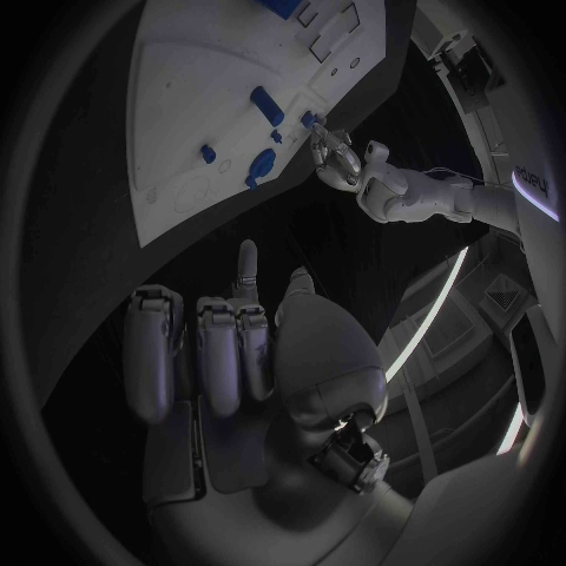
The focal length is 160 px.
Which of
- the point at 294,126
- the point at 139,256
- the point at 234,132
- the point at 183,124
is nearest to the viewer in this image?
the point at 183,124

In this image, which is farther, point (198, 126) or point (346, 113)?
point (346, 113)

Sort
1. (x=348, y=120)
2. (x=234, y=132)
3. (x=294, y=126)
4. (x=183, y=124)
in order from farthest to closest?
(x=348, y=120) > (x=294, y=126) > (x=234, y=132) > (x=183, y=124)

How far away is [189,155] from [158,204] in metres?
0.07

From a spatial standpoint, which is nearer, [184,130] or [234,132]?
[184,130]

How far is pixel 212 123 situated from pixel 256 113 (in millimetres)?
61

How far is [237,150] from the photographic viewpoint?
0.18 m

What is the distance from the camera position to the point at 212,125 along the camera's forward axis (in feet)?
0.38

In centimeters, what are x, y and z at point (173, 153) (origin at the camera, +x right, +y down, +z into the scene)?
(-9.6, -9.4, 10.6)

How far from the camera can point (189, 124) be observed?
95 mm

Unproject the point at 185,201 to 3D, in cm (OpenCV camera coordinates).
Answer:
(-13.6, -9.5, 19.4)

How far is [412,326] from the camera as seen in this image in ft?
7.70

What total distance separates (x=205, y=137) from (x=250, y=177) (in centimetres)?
17.8

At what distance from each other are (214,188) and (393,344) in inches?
131.43

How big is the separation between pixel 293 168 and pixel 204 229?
31.7 cm

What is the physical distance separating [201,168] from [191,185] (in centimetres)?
2.5

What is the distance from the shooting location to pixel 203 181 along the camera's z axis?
193 millimetres

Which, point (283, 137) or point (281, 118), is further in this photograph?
point (283, 137)

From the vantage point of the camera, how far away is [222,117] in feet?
0.38

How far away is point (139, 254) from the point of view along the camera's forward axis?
189mm

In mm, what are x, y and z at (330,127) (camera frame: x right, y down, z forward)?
(149, -360, 364)

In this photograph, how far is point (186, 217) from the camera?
229 millimetres

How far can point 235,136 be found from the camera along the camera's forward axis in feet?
0.51
